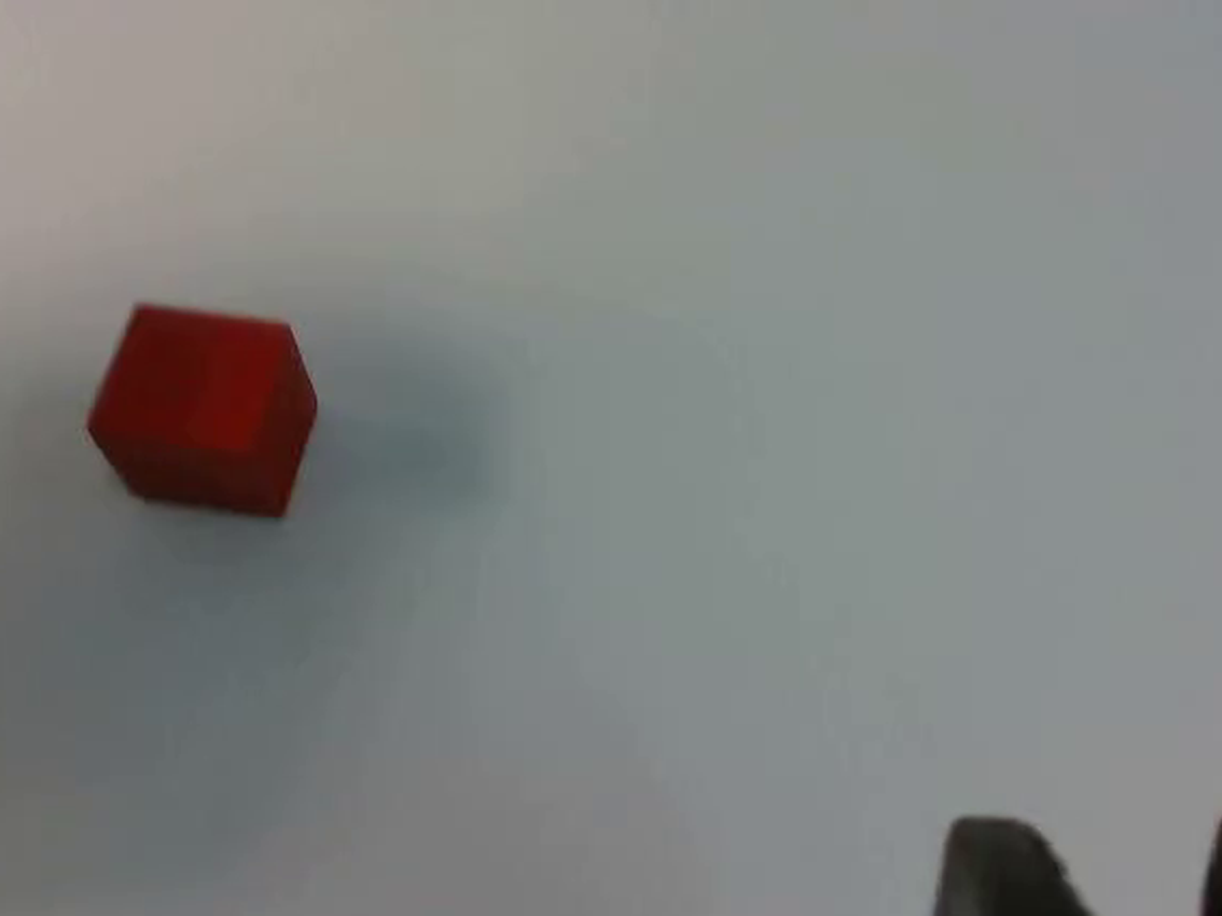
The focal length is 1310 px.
Could you tell me whether the cube would fit into a gap 100 mm wide? True or false? Write "skip" for anything that's not in the picture. Answer: true
